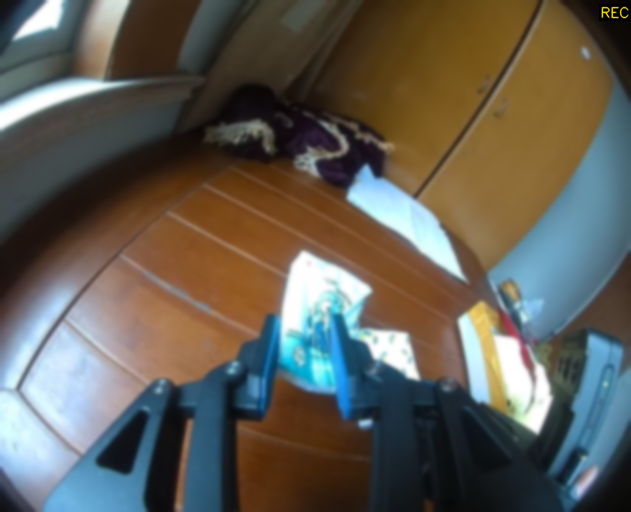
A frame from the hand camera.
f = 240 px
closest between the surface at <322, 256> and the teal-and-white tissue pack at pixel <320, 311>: the teal-and-white tissue pack at pixel <320, 311>
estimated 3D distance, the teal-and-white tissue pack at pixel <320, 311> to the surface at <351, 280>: 1.3 inches
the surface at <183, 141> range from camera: 11.0 inches
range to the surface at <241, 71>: 10.5 inches
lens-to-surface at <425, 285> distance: 12.3 inches
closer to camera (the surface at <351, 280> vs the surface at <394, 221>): the surface at <351, 280>
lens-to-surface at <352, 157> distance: 16.5 inches
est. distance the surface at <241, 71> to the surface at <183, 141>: 5.2 inches
